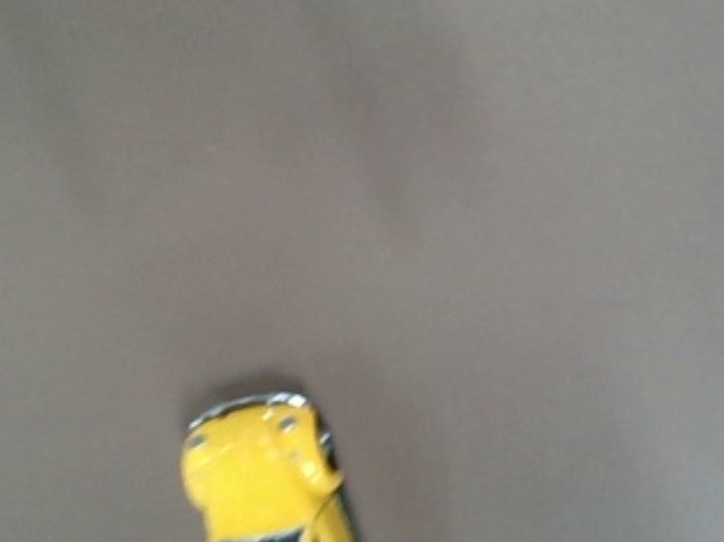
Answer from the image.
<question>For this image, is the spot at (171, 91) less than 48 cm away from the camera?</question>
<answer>Yes.</answer>
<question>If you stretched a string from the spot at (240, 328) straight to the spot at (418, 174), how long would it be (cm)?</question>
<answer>7.8 cm.</answer>
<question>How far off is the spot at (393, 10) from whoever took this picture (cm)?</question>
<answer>26.7 cm.</answer>
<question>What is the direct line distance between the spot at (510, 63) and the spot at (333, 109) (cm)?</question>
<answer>5.5 cm.</answer>
